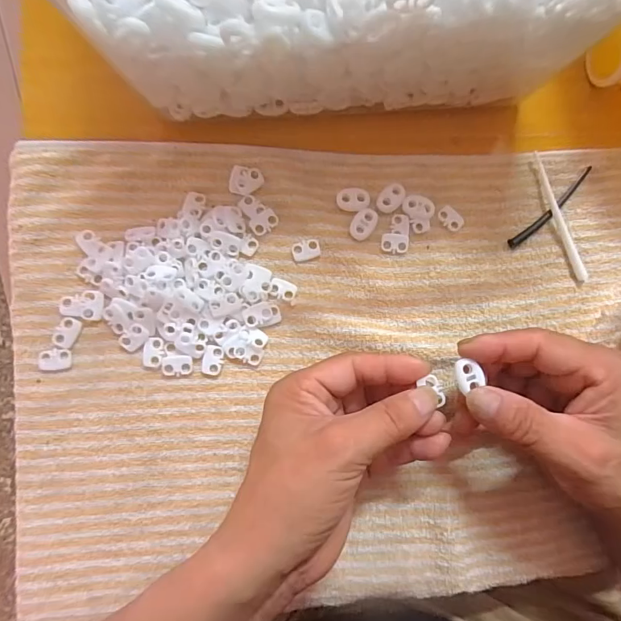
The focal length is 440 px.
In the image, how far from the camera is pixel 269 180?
0.971 feet

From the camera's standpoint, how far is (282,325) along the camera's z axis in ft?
0.94

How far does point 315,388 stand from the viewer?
23.4cm

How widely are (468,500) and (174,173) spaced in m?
0.29

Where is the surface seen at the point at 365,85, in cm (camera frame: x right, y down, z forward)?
(3.3, -13.1, 25.9)

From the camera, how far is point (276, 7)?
0.21 m

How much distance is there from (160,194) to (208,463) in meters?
0.18

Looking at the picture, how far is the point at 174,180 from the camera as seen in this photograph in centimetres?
29.8

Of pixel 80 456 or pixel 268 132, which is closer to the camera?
pixel 80 456

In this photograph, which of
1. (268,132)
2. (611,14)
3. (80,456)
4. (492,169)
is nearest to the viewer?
(611,14)

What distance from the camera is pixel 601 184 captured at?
0.31 m

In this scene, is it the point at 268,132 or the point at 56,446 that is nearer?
the point at 56,446

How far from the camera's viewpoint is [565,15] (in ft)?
0.68

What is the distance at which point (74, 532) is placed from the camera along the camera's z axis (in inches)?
10.56

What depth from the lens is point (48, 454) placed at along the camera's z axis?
27.3 cm

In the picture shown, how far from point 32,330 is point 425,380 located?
0.24 meters

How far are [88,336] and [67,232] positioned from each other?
2.66 inches

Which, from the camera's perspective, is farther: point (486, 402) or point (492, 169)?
point (492, 169)

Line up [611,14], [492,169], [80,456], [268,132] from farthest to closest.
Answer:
1. [268,132]
2. [492,169]
3. [80,456]
4. [611,14]

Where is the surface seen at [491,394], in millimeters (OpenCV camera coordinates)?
(96, 45, 224)

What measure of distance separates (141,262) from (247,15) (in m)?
0.15

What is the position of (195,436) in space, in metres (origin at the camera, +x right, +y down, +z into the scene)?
(-0.070, 0.079, 0.278)

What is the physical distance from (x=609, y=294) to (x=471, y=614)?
264mm
